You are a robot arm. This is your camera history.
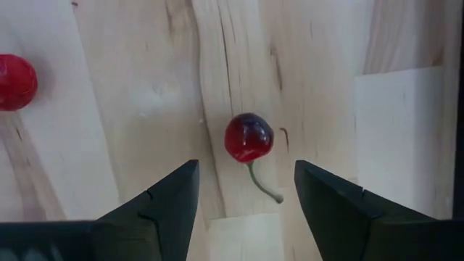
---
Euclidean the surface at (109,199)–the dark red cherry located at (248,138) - 9 cm
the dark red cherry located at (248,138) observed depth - 11 cm
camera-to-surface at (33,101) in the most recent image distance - 12 cm
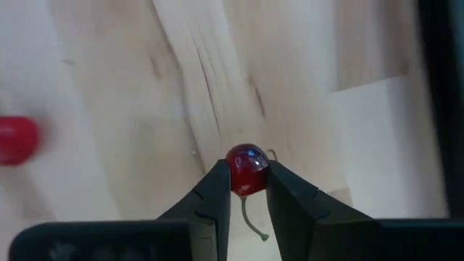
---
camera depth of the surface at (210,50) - 12 cm
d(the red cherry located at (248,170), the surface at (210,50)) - 7 cm
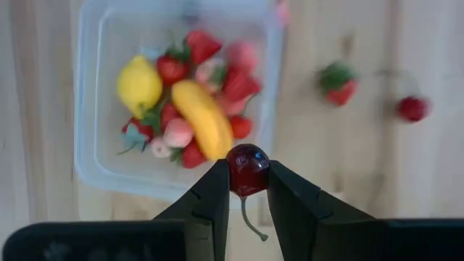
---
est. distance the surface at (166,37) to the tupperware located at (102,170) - 15 cm
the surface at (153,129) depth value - 24 cm
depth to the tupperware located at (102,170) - 23 cm
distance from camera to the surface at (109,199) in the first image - 13 cm
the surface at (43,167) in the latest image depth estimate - 29 cm
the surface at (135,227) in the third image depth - 3 cm
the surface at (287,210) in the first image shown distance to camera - 13 cm
